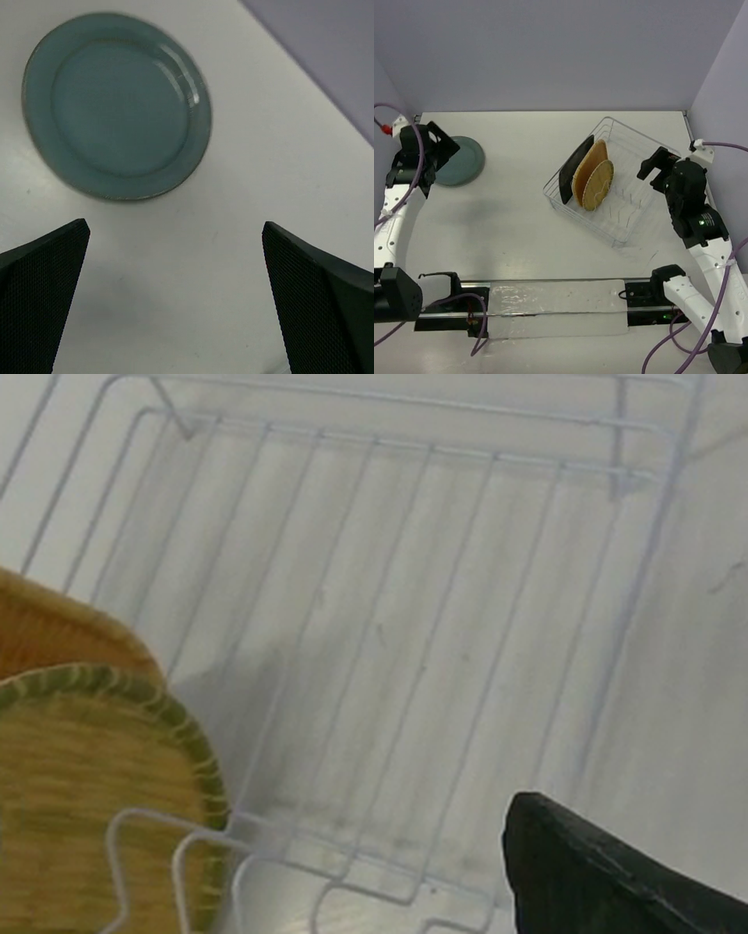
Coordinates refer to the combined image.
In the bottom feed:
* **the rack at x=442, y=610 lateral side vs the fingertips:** right
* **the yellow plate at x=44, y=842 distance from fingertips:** 20.7 centimetres
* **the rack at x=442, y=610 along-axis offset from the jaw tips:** 21.7 centimetres
